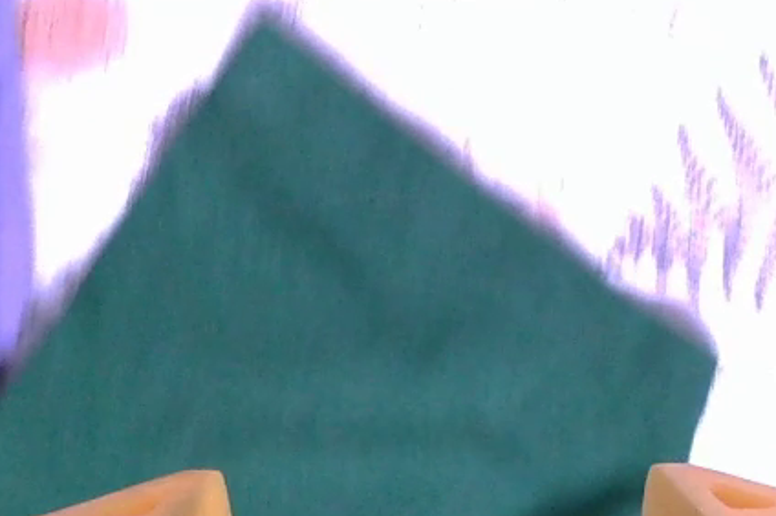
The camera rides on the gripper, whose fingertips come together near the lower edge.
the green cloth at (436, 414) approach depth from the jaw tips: 11.0 centimeters
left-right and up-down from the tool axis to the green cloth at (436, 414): 0.2 centimeters to the right; 7.7 centimeters down
